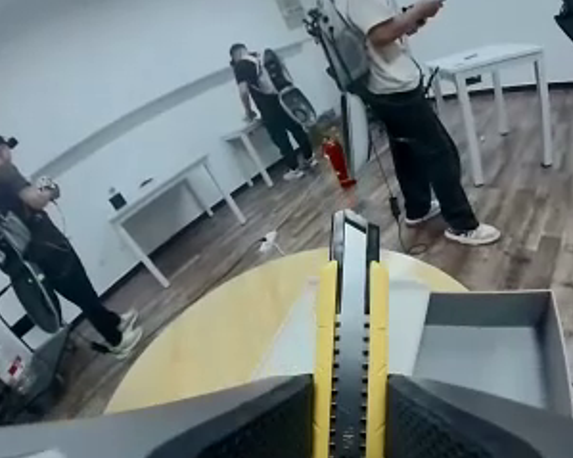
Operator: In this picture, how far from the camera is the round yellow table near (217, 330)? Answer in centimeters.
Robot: 44.9 cm from the camera.
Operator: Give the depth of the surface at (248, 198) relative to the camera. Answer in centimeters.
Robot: Estimated at 313.5 cm.
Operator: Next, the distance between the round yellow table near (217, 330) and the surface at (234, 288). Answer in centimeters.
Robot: Estimated: 8.5 cm.
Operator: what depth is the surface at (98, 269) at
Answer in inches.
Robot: It's 110.8 in away.
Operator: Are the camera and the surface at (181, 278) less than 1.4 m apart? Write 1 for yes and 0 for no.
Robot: 0
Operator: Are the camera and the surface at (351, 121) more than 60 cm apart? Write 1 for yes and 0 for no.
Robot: 1
